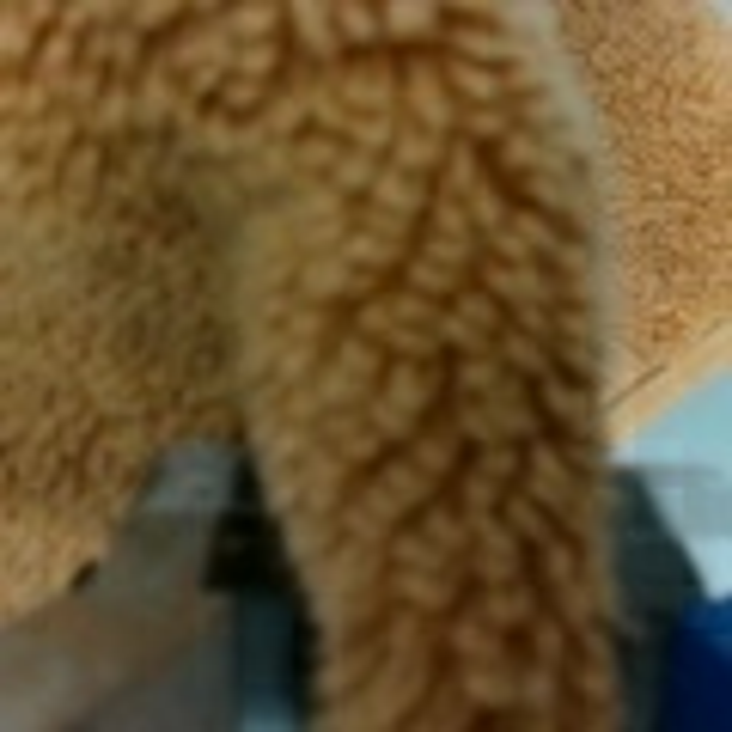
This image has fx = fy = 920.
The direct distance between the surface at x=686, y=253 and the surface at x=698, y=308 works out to 0.010 meters.
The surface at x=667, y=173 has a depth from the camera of 0.149 meters.
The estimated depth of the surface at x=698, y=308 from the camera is 0.160 meters.
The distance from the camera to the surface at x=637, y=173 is 0.149 meters.
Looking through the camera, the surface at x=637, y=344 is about 0.163 meters away.
